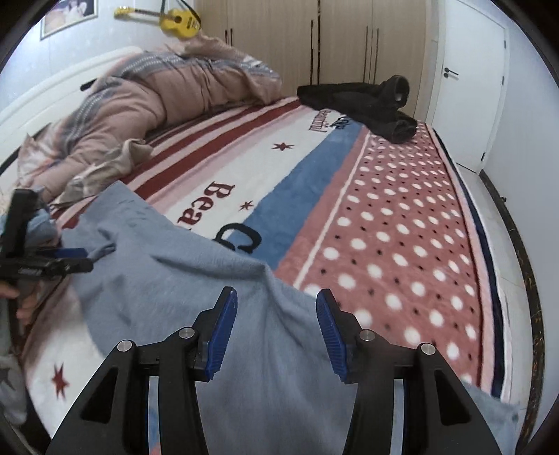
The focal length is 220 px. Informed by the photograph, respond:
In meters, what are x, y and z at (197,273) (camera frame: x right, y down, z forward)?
(-0.082, 0.037, 0.215)

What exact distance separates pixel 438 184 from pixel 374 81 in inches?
56.90

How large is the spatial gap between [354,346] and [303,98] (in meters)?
1.03

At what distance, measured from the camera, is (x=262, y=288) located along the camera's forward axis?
0.21 metres

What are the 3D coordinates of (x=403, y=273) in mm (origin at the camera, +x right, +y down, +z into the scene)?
(154, 42, 223)

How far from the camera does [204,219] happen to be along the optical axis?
1.020 ft

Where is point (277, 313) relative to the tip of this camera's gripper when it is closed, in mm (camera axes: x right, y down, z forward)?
(2, 32, 61)

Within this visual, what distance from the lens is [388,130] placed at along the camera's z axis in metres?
0.51

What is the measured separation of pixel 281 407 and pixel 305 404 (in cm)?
1.9

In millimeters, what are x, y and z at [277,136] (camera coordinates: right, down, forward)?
(9, -267, 524)

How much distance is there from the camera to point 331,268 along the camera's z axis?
23.7cm

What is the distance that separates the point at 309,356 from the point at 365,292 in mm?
95

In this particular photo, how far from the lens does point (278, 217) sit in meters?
0.30

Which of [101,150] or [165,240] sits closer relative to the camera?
[165,240]

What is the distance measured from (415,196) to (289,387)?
14.55 inches

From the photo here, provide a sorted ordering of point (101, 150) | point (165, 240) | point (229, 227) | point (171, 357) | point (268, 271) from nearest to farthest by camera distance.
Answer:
point (171, 357), point (268, 271), point (165, 240), point (229, 227), point (101, 150)

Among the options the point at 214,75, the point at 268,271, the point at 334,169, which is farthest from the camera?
the point at 214,75

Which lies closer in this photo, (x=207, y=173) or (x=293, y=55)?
(x=207, y=173)

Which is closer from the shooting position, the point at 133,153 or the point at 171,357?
the point at 171,357

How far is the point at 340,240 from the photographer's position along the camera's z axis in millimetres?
267

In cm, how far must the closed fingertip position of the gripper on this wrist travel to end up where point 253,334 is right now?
7.2

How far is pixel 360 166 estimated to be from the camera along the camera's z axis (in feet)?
1.33

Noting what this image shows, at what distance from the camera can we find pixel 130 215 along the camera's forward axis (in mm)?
310

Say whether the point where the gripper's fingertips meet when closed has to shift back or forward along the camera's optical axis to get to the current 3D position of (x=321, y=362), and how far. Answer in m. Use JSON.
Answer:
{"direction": "forward", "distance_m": 0.024}

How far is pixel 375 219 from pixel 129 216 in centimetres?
39.7

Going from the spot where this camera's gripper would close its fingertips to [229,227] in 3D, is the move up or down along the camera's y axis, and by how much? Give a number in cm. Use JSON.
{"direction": "up", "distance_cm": 5.2}

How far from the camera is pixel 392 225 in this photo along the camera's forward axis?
0.919 ft
